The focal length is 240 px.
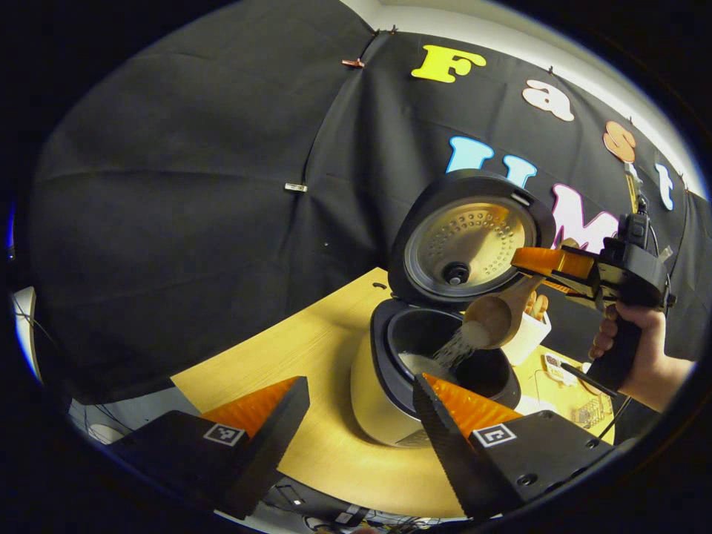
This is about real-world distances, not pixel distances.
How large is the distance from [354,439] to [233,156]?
0.796m

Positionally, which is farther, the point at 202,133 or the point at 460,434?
the point at 202,133

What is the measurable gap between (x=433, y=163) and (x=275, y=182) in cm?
56.4

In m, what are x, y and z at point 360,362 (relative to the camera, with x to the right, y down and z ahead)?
(0.005, 0.144, 0.292)

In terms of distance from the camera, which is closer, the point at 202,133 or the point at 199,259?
the point at 202,133

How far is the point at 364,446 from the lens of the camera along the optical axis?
9.42 inches

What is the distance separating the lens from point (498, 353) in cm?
29.9

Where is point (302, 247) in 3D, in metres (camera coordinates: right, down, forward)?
(-0.219, -0.091, 0.946)

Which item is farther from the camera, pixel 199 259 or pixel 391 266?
pixel 199 259

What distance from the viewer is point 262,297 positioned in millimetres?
948

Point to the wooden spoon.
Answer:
[499, 315]

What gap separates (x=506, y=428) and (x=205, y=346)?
0.979 meters

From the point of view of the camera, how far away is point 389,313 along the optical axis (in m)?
0.335

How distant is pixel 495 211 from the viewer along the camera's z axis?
0.854 ft

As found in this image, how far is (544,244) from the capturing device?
264 mm

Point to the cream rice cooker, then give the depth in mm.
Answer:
[380, 393], 212 mm

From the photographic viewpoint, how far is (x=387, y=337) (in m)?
0.270

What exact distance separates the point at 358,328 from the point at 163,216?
23.69 inches

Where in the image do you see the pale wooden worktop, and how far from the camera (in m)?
(302, 356), 0.389 m

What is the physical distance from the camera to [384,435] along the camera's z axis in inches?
8.31
